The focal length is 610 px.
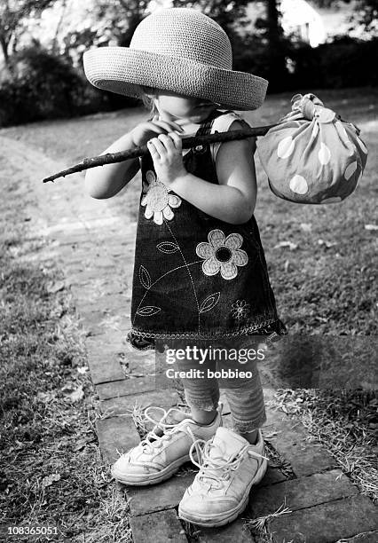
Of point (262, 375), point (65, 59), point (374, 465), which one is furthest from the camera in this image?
point (65, 59)

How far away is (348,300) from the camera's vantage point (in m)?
2.73

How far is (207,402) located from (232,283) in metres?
0.43

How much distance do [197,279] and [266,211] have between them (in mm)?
2638

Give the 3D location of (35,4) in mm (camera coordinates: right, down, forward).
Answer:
(-2685, -4678, 10719)

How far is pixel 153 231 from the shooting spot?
1580 millimetres

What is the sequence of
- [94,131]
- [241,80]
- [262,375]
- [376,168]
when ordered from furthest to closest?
[94,131], [376,168], [262,375], [241,80]

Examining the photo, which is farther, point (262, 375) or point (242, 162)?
point (262, 375)

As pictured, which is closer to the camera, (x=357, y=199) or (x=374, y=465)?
(x=374, y=465)

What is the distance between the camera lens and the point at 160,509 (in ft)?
5.31

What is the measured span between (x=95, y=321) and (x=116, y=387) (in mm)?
576

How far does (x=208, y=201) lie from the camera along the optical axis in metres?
1.45

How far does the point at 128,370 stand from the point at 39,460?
55 cm

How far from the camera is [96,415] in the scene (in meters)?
2.05

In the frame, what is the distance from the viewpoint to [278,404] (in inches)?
81.7

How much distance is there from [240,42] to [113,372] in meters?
11.3

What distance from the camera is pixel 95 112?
39.9ft

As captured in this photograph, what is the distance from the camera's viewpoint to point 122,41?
11219mm

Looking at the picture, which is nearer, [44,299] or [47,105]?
[44,299]

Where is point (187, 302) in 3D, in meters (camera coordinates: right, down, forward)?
(0.00, 0.08, 1.59)

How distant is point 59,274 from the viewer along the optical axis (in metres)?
3.33

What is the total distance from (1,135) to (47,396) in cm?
945

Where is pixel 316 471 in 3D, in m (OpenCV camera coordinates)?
(0.36, 0.57, 1.73)
